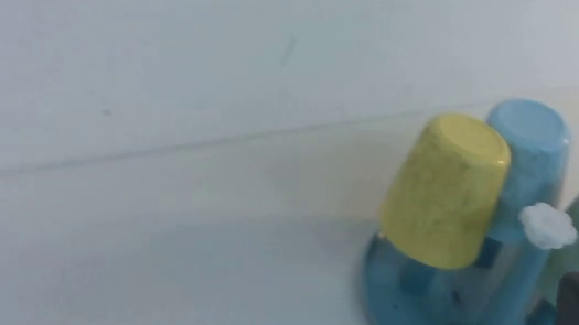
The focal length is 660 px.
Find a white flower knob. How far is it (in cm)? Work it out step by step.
Pixel: (547, 226)
Endpoints: (537, 203), (558, 248)
Size in pixels = √((558 - 537)² + (248 - 203)²) = 50 px
Physical size ≈ 2.9 cm
Distance from the camera = focal length × physical size / size in pixels = 660 × 2.9 / 50 = 38.3 cm
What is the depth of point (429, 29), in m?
0.61
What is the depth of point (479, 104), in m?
0.72
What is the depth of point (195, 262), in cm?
48.7
